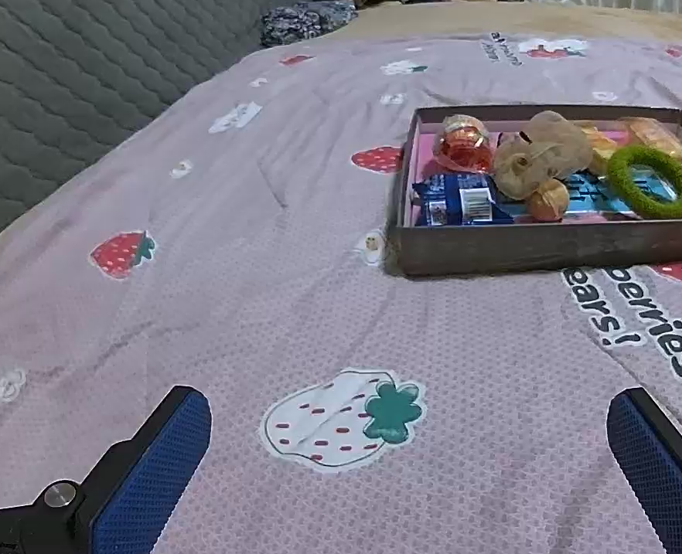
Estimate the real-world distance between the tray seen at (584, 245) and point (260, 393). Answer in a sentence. They're about 22.0 centimetres apart.
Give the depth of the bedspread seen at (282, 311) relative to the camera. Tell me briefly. Close to 29.1 centimetres.
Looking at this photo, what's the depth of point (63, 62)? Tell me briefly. Looks like 58.0 centimetres.
